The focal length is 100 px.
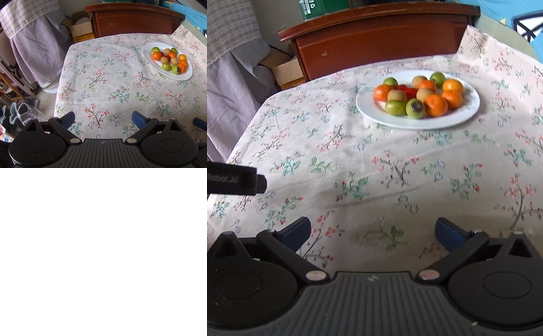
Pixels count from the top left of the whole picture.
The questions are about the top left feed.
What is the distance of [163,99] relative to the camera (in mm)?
202

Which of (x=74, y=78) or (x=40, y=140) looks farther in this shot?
(x=74, y=78)

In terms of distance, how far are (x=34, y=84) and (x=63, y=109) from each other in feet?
2.246

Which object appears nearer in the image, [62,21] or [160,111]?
[160,111]

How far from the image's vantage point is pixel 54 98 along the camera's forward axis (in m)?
0.647

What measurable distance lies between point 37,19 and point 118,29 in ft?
1.331

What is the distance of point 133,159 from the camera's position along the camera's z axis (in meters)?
0.042

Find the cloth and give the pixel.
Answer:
(103, 80)

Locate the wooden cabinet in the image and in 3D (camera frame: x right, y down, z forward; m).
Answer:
(135, 22), at (0.141, -0.297, 0.334)

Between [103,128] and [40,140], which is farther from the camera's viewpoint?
[103,128]

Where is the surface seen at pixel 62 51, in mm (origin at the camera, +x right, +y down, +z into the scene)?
(-234, -217, 483)

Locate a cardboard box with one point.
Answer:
(81,30)

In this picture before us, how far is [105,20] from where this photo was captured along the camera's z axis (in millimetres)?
327

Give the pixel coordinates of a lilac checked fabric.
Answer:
(33,51)

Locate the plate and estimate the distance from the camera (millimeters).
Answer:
(183, 76), 221 millimeters

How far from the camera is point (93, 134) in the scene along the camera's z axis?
0.582ft

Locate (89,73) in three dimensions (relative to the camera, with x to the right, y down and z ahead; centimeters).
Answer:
(-4.3, -4.8, 28.0)

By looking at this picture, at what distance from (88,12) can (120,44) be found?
0.189m

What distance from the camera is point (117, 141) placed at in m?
0.060

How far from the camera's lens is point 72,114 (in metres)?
0.130

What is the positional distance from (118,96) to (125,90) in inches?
1.02

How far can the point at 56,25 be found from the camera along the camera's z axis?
14.54 inches
